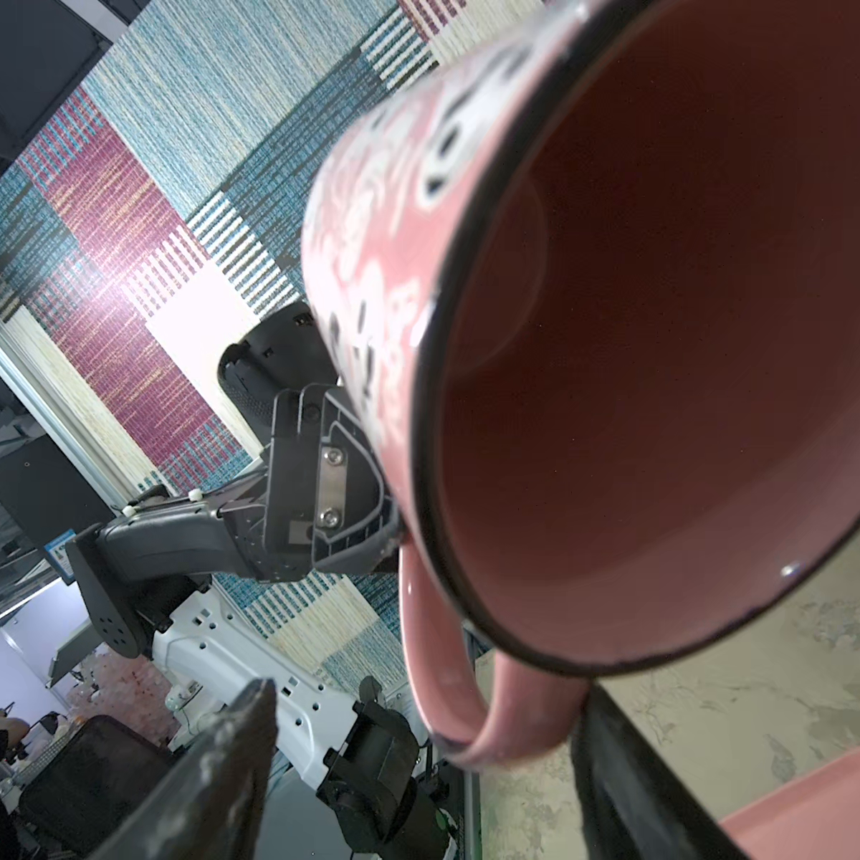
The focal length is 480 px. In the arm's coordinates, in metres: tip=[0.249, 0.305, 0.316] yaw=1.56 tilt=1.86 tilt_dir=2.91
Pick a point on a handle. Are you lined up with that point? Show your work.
Handle: at (527, 727)
Spot straight below the gripper: (440, 730)
Offset right in the picture ≈ 0.017 m
Offset up in the picture ≈ -0.011 m
Picture right, in the arm's axes = (cos(yaw), sin(yaw)) = (cos(1.56), sin(1.56)) = (0.011, 1.000)
Picture up, in the arm's axes = (-sin(yaw), cos(yaw)) = (-1.000, 0.011)
Move = offset right × picture right + offset up × picture up = 0.017 × (0.011, 1.000) + (-0.011) × (-1.000, 0.011) = (0.011, 0.017) m
Goal = tip + move = (0.249, 0.305) + (0.011, 0.017) = (0.260, 0.322) m
Length of the move = √(0.011² + 0.017²) = 0.02025 m
Lined up (within 0.02 m)? 0.02025 ≥ 0.02, so no
